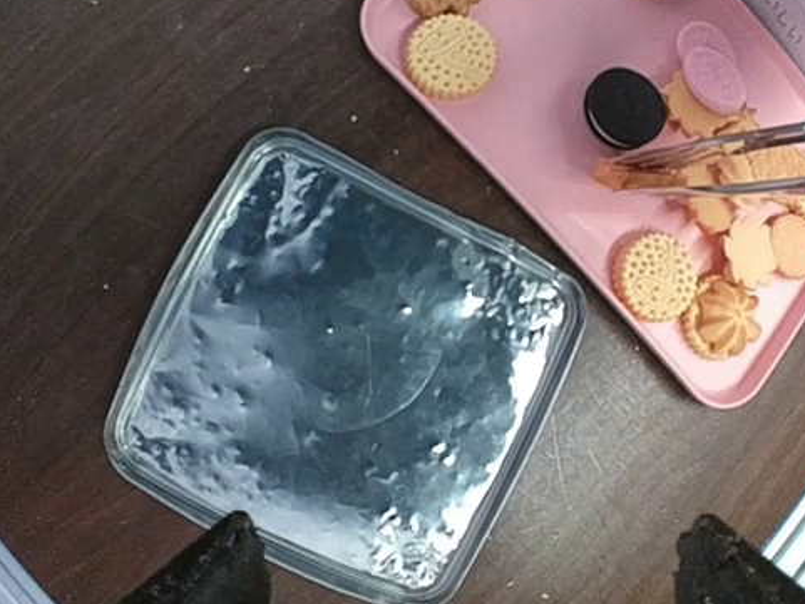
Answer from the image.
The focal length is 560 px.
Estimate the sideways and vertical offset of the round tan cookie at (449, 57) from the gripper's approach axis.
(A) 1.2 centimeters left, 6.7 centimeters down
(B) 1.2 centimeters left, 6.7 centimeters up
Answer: B
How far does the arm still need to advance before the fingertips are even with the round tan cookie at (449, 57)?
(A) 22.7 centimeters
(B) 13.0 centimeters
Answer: A
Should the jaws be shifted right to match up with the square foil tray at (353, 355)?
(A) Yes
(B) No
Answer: B
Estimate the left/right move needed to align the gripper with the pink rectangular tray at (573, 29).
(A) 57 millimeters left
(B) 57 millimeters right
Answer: B
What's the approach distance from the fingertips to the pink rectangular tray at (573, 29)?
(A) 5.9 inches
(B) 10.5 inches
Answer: B
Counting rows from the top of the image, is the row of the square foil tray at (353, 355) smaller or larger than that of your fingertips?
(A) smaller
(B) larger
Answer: A
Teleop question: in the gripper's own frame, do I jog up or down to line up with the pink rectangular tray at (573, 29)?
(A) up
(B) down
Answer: A
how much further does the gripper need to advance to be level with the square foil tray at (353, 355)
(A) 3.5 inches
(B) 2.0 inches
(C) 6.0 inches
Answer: C
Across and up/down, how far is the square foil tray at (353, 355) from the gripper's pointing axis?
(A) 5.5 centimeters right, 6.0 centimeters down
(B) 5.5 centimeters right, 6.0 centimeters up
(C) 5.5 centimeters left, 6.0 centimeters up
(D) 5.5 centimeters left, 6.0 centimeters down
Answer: D
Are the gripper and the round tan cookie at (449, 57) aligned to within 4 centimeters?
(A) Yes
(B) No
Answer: B
